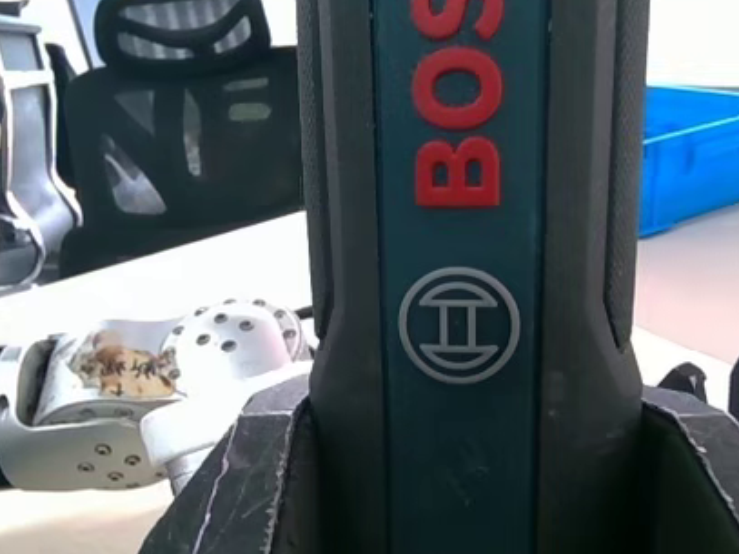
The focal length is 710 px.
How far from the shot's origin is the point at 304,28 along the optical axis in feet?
0.228

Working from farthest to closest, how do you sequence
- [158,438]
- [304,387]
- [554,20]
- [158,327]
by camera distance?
[158,327]
[158,438]
[304,387]
[554,20]

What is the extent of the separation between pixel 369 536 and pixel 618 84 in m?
0.051

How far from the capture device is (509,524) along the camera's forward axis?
0.070 m

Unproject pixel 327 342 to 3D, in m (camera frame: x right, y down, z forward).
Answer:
(-0.004, 0.007, 0.073)

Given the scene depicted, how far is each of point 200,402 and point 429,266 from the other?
116mm

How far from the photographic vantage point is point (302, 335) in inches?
10.53

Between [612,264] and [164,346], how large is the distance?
8.59 inches

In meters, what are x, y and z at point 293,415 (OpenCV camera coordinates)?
(-0.008, 0.015, 0.076)

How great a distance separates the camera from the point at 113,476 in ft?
0.882

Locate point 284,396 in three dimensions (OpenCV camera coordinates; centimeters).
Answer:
(-1.0, 1.4, 8.2)

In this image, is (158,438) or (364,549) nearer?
(364,549)

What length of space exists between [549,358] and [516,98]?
0.024 m

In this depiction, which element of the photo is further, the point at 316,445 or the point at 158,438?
the point at 158,438

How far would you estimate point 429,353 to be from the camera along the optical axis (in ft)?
0.221

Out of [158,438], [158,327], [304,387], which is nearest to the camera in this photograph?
[304,387]

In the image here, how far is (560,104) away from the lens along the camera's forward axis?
62 mm

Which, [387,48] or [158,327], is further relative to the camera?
[158,327]

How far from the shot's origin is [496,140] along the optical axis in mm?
64

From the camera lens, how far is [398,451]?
0.070 metres

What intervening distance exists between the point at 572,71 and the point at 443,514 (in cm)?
4.4

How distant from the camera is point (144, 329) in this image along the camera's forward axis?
269mm

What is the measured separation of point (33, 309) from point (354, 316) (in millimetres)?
670
